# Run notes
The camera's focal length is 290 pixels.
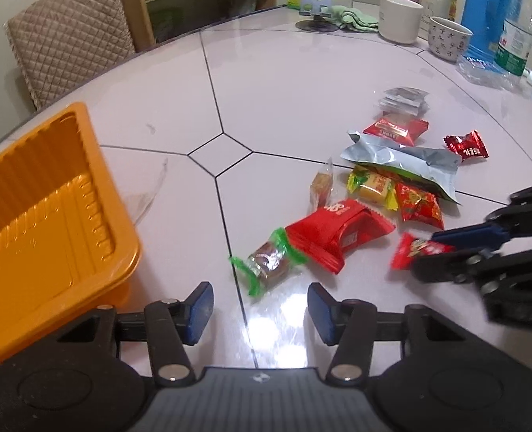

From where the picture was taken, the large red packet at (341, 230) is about 18 cm away.
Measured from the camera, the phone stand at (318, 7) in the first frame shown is 45 cm away.
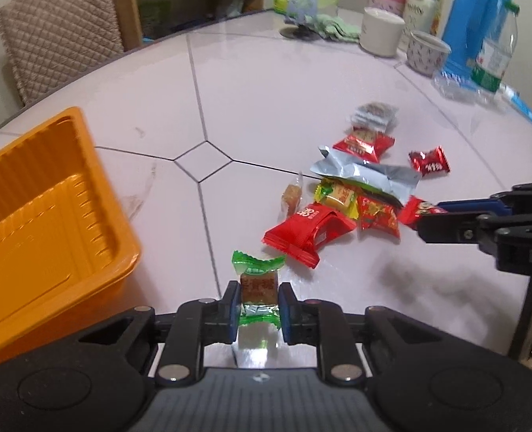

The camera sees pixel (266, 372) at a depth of 6 cm.
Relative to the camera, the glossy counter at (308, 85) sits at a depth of 40 cm.
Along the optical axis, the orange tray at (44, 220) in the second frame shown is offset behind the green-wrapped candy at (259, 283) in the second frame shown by 9 cm.
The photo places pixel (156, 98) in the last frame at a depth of 37 cm.
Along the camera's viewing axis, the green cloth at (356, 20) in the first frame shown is 47 cm out.
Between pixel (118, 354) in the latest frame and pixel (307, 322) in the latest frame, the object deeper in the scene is pixel (307, 322) in the latest frame.
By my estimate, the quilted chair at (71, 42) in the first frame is 73 cm from the camera.
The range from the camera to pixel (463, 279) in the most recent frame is 23 cm.
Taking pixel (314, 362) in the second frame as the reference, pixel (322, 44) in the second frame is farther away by 32 cm.
